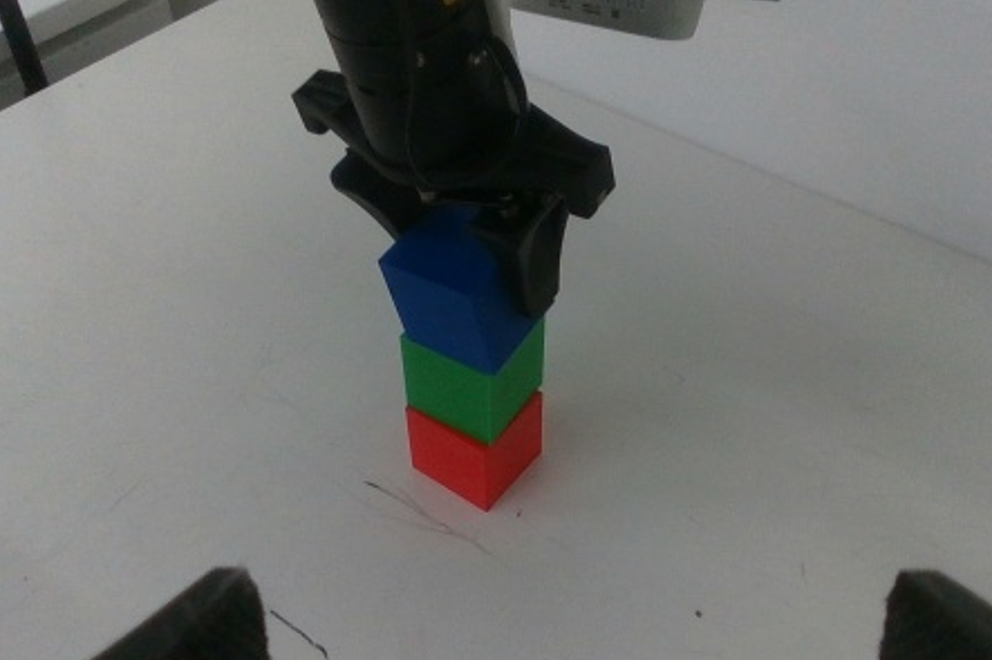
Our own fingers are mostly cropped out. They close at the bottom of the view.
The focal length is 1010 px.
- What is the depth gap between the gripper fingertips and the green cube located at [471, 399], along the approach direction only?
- The green cube located at [471, 399]: 0.337 metres.
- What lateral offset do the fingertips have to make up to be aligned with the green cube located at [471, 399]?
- 0.030 metres to the left, approximately.
